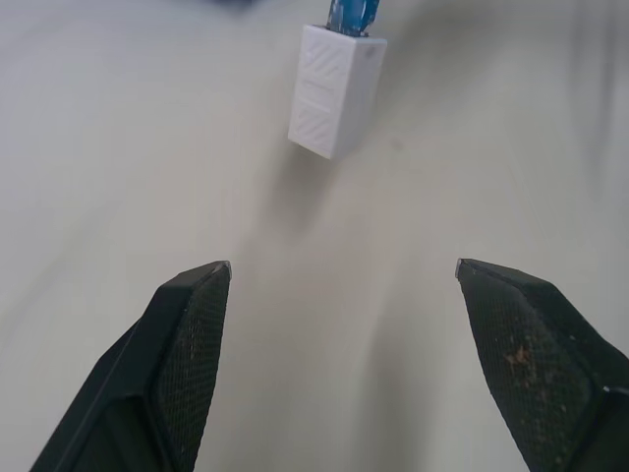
[INFO] the white coupler at (334, 90) to pixel (395, 377) dist: 10 centimeters
[INFO] lens-to-pixel (385, 396) distance: 14 centimeters
[INFO] pixel (492, 276) camera depth: 8 centimeters
[INFO] depth difference (the white coupler at (334, 90) farther than pixel (156, 314)): 6 centimeters
[INFO] 3D dist pixel (562, 348) to pixel (385, 396): 9 centimeters
